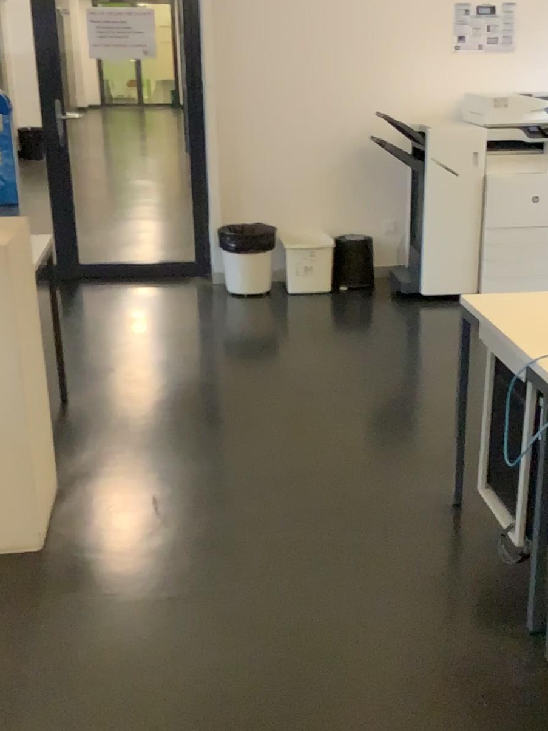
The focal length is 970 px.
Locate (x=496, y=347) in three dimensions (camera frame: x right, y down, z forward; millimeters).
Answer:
(602, -49, 2612)

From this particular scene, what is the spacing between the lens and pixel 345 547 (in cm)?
300

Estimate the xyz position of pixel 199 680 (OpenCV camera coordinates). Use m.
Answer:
(-0.18, 0.77, 2.39)

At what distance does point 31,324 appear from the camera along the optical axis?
2869mm

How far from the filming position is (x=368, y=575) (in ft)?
9.34

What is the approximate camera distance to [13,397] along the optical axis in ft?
9.49

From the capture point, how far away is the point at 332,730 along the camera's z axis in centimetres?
220

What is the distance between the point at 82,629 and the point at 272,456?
123 cm

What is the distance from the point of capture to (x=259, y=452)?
12.2 ft

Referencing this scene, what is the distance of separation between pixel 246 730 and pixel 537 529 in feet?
2.84

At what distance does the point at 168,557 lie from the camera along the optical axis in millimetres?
2977

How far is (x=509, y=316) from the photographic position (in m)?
2.78

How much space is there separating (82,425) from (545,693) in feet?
7.53

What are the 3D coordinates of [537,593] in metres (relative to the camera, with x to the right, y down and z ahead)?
(0.67, 0.58, 2.42)

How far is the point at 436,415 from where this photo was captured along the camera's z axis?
4108 millimetres
